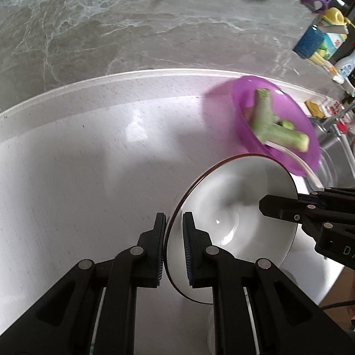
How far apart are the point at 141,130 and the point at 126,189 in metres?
0.106

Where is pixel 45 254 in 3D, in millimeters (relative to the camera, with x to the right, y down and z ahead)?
(-178, 104, 159)

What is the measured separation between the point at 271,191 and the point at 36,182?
305mm

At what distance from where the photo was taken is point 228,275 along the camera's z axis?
61 mm

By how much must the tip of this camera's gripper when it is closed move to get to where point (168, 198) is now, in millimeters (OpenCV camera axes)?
(-11, -4, 112)

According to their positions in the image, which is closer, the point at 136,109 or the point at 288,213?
the point at 288,213

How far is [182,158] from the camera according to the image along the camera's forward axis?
0.274m

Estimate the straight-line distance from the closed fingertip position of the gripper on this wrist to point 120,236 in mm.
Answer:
109

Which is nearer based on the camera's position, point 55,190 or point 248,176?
point 248,176

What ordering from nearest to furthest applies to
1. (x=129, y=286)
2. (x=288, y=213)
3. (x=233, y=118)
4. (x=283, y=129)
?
(x=129, y=286) → (x=288, y=213) → (x=283, y=129) → (x=233, y=118)

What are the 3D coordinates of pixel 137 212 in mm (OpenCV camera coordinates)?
(-53, 47, 220)

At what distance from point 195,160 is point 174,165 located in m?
0.038

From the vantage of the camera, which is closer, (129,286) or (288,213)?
(129,286)

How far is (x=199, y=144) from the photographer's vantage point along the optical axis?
0.968 ft

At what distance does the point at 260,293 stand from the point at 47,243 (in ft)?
0.794

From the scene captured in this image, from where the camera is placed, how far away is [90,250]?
0.182 metres

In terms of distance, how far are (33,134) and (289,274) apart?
0.558 metres

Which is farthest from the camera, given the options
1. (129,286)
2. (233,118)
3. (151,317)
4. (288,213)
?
(233,118)

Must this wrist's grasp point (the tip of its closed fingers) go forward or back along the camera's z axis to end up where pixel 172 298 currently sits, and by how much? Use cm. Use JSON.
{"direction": "forward", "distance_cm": 5.4}

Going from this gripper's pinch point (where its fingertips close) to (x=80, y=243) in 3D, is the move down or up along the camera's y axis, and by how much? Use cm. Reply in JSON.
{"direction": "down", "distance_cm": 5.1}

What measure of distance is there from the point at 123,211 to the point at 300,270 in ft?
1.221

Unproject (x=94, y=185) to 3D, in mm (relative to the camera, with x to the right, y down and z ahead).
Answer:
(-116, 11, 218)

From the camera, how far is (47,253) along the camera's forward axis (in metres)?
0.160

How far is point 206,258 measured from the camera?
0.244ft

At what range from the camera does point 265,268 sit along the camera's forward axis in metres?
0.062

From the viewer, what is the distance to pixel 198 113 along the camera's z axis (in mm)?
326

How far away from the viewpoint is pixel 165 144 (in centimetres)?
27.6
